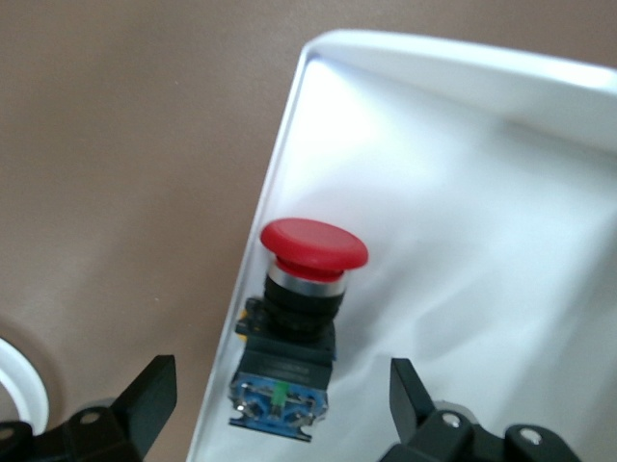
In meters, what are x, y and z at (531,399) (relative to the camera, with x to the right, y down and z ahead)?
(0.109, 0.083, 0.183)

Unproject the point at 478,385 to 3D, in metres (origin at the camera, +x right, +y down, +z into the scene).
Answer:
(0.087, 0.079, 0.192)

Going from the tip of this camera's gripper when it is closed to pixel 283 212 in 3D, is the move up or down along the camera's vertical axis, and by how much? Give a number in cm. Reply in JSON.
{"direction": "up", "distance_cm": 6.9}

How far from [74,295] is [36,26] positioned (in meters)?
0.211

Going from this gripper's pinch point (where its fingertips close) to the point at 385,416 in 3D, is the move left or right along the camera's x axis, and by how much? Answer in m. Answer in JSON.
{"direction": "right", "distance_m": 0.051}

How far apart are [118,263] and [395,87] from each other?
0.889 ft

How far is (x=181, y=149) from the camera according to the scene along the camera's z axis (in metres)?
0.289

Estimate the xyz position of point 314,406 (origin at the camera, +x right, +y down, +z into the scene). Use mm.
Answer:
(1, 66, 141)

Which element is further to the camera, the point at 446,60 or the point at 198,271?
the point at 198,271

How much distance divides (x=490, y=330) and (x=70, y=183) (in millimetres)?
316

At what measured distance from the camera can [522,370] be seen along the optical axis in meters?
0.185

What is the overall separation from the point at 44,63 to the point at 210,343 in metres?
0.256

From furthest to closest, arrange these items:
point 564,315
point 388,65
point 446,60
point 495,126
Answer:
point 564,315
point 495,126
point 388,65
point 446,60

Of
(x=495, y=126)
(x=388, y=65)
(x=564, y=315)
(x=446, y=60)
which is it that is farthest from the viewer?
(x=564, y=315)

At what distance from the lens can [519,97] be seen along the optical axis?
0.112 meters

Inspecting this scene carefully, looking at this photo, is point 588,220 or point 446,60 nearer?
point 446,60

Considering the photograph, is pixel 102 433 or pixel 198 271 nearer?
pixel 102 433

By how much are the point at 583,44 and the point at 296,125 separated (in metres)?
0.247

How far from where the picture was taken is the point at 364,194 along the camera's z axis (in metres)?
0.163

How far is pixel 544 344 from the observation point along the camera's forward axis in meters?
0.180

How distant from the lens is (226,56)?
272 mm

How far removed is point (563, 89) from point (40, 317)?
0.398 meters

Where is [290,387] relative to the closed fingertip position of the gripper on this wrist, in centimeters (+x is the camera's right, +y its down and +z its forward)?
(0.3, -0.2, -2.5)

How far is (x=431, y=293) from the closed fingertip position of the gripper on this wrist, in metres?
0.077

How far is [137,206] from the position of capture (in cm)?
30.0

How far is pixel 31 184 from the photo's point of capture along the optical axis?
0.977 feet

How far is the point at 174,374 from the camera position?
14.9 centimetres
